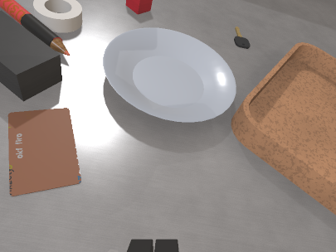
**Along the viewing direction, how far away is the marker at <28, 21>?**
The estimated depth of the marker at <28, 21> from the camera is 31.6 centimeters.

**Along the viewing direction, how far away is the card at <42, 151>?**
The estimated depth of the card at <42, 151> from the camera is 23.8 centimeters.

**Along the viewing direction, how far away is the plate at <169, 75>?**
The estimated depth of the plate at <169, 75> from the camera is 33.8 centimeters.

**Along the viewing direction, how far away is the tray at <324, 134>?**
The estimated depth of the tray at <324, 134> from the camera is 34.3 centimeters.

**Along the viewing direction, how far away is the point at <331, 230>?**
The estimated depth of the point at <331, 230> from the camera is 26.0 centimeters.

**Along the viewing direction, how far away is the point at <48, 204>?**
The estimated depth of the point at <48, 204> from the camera is 21.3 centimeters.

